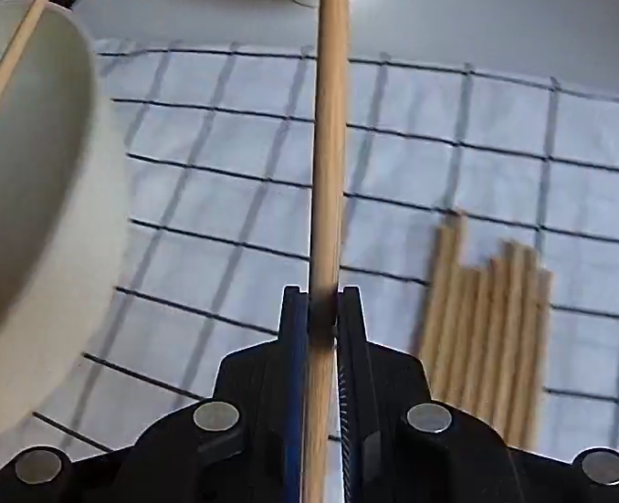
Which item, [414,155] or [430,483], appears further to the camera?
[414,155]

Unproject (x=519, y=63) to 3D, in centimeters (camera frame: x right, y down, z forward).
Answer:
(12.8, -11.1, 31.0)

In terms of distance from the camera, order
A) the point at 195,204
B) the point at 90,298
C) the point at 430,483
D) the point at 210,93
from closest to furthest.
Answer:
1. the point at 430,483
2. the point at 90,298
3. the point at 195,204
4. the point at 210,93

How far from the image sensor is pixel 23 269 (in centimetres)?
26.2

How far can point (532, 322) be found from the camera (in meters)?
0.232

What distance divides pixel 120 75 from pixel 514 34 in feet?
0.851

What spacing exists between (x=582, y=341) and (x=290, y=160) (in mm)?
172

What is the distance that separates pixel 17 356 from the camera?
7.80 inches

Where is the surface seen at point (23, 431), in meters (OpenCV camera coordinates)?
(-0.141, 0.094, 0.245)

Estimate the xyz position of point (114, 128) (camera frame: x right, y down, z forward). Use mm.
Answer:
(-93, -57, 252)

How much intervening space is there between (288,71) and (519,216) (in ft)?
0.498

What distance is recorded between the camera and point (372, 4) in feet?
1.162

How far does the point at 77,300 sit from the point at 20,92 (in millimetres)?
185

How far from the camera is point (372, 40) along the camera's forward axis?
336mm

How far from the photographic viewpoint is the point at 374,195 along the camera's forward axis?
0.907 ft

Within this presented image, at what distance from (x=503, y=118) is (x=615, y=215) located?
7.7 cm

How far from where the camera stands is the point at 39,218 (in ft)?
0.906

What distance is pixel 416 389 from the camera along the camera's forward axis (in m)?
0.092

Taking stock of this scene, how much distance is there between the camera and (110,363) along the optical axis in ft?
0.843

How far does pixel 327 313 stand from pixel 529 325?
0.477 ft

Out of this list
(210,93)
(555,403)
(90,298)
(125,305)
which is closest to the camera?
(555,403)

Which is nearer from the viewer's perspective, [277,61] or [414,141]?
[414,141]

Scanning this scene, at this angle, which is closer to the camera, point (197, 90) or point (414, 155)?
point (414, 155)
